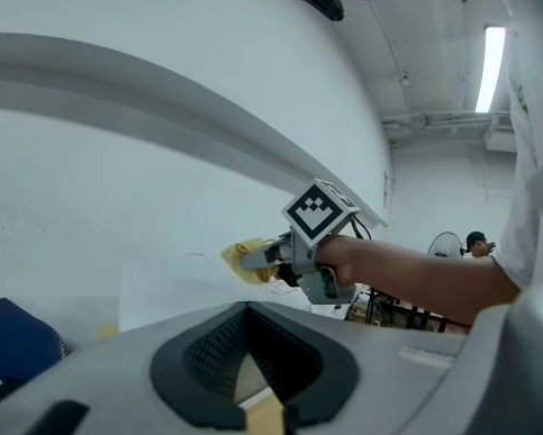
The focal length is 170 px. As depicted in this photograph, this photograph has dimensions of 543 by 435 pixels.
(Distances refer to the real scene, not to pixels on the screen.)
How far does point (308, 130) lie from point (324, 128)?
0.176 m

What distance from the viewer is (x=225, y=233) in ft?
2.150

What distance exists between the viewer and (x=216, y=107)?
1.576 feet

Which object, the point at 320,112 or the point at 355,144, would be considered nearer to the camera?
the point at 320,112

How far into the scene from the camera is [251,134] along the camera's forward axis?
648mm

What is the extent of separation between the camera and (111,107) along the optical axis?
32.6cm

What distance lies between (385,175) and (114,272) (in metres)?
2.800

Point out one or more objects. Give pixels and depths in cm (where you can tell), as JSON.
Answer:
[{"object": "cloth", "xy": [235, 255], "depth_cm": 28.7}, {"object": "microwave", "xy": [166, 295]}]

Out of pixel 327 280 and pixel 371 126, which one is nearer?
pixel 327 280

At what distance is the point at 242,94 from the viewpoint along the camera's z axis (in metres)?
0.471

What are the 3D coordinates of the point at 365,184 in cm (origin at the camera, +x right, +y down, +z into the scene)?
(85.0, -29.1, 146.3)

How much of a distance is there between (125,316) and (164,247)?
0.366 m

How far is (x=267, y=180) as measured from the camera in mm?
816

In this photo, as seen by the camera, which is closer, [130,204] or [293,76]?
[130,204]

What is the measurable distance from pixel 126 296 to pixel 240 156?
2.104ft

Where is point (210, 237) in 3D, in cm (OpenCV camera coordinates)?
(-22.8, 7.7, 60.9)

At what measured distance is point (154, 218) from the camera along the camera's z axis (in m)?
0.457

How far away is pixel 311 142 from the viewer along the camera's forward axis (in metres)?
0.768
